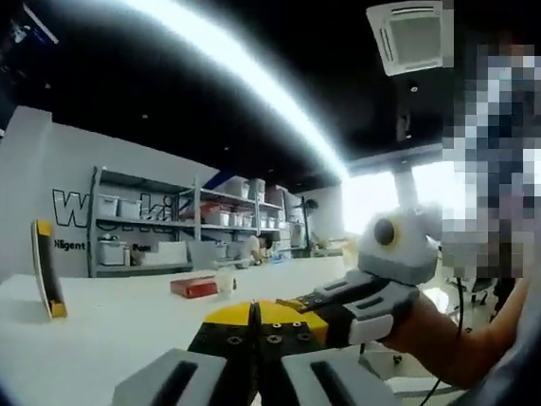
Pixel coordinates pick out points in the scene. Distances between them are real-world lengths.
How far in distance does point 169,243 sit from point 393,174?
5.109 m

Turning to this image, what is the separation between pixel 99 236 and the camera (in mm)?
1905

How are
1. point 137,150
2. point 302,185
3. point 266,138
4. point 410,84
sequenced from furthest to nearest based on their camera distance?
point 302,185 > point 266,138 > point 137,150 > point 410,84

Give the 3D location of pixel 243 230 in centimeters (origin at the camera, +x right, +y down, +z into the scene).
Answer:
(-57.8, 58.6, 417.4)

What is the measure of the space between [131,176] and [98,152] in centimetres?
83.5

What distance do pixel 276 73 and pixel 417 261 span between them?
2.400 metres

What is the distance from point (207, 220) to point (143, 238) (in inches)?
48.01

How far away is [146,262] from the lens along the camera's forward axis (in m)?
2.009

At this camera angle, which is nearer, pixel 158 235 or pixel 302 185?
pixel 158 235

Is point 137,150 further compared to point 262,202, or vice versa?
point 262,202

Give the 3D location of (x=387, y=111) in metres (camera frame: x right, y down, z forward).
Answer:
(1.918, -1.505, 2.638)

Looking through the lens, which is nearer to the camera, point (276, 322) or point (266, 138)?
point (276, 322)

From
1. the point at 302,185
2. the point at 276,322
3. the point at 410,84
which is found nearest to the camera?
the point at 276,322

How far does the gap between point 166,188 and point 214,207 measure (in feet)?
4.070

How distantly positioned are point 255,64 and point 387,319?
7.226 ft

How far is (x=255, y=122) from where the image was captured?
2.957m

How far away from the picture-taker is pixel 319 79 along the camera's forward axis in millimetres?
2078

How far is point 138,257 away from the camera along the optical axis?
77.71 inches

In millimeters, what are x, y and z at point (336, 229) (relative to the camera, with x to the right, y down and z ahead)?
(1719, 662, 4975)

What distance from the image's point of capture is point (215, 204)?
3981 mm

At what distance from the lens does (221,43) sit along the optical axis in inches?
55.24

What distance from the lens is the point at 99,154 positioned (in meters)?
2.048

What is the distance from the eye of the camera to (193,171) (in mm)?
3744
